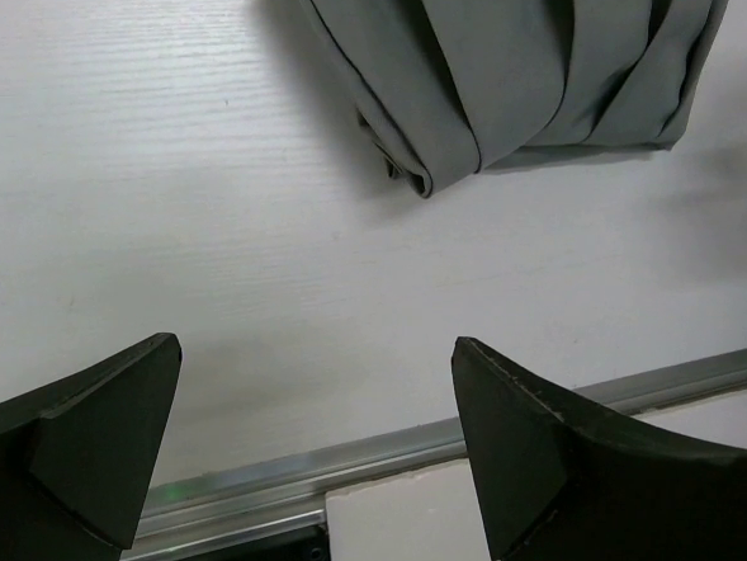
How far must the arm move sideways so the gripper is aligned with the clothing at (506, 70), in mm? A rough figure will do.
right by 94 millimetres
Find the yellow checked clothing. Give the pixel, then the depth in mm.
I don't see any yellow checked clothing in this image.
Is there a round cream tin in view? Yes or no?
no
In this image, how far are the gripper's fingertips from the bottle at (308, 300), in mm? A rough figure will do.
I can't spot any bottle.
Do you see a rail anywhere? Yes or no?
yes
